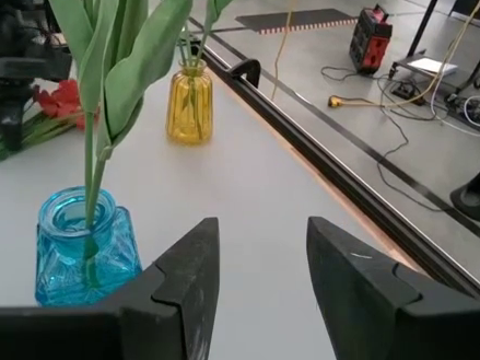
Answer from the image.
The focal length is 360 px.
**Which way, up or down in its own camera frame, should the end effector shift to point directly at the blue vase located at x=88, y=260? Use a full sentence.**
Judging by the wrist camera, the tool tip reaches alignment with the blue vase located at x=88, y=260 by moving down.

**Which way, up or down in its own camera frame, should the end effector shift to point directly at the long leaf located at x=63, y=3? Use a full sentence.**
Judging by the wrist camera, the tool tip reaches alignment with the long leaf located at x=63, y=3 by moving up.

**Quick check: fingertips to the yellow vase located at x=189, y=113, along the approach axis, how far? Use a full sentence.**
Projected onto the approach axis, the distance from the fingertips to the yellow vase located at x=189, y=113 comes to 387 millimeters.

**Which way should the end effector shift to line up with the blue vase located at x=88, y=260, left or right? Use a full sentence.**
With respect to the fingers, the blue vase located at x=88, y=260 is located on the left.

